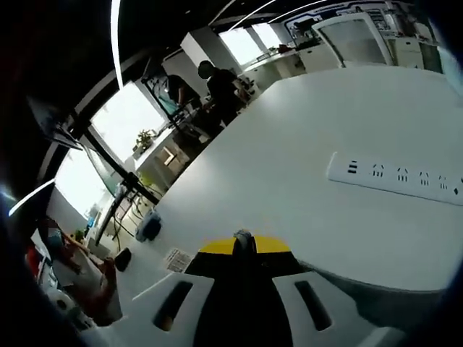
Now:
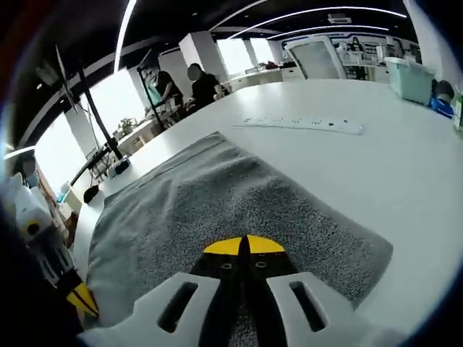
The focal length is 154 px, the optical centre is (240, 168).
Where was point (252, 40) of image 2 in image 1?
[254, 26]
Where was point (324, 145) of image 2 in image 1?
out of view
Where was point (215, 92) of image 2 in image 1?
[235, 88]
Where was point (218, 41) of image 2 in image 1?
[220, 34]
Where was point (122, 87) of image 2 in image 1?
[132, 100]
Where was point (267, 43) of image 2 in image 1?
[270, 27]
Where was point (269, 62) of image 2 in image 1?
[280, 45]
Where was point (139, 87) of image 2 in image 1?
[150, 98]
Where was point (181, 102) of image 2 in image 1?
[200, 104]
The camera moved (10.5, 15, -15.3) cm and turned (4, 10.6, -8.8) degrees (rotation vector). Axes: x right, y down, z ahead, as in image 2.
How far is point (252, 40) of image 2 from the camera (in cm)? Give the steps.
Same point in image 1: (254, 26)
Lens distortion: too large to triangulate
Estimated depth ≈ 449.1 cm
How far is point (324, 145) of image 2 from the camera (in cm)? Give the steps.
Same point in image 1: out of view, so can't triangulate
Estimated depth ≈ 19.1 cm
